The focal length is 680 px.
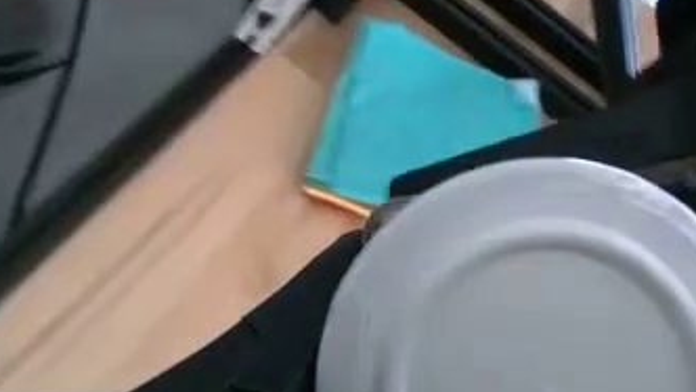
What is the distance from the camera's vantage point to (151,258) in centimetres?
33.4

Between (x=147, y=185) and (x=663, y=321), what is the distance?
314 mm

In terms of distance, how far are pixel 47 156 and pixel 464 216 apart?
1.044 ft

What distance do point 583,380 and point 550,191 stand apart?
0.02m

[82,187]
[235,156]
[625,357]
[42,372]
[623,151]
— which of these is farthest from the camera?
[235,156]

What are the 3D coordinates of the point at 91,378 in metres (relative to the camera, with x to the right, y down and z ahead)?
(-0.104, 0.075, 0.306)

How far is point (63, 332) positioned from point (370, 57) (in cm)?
21.3

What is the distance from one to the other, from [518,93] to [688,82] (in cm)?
30.9

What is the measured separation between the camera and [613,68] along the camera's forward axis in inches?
15.72

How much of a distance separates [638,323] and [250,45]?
1.191 feet

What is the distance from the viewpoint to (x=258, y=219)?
1.175 feet

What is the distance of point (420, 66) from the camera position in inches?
16.28

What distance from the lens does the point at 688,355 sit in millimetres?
59

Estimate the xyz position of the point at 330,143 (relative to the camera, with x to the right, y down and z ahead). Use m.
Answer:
(-0.008, -0.029, 0.372)

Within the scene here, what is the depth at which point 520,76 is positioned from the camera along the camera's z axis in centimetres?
44.3

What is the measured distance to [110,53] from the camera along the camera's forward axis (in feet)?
1.24

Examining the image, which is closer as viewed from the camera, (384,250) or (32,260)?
(384,250)

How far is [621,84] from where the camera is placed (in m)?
0.41

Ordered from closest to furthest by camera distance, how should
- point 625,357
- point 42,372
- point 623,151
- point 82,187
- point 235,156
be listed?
point 625,357
point 623,151
point 42,372
point 82,187
point 235,156

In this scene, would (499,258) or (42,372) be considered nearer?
(499,258)

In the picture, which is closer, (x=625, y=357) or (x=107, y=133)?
(x=625, y=357)

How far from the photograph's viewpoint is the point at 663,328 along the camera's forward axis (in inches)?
2.34

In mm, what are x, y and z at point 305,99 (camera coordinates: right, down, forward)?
(-23, -56, 398)
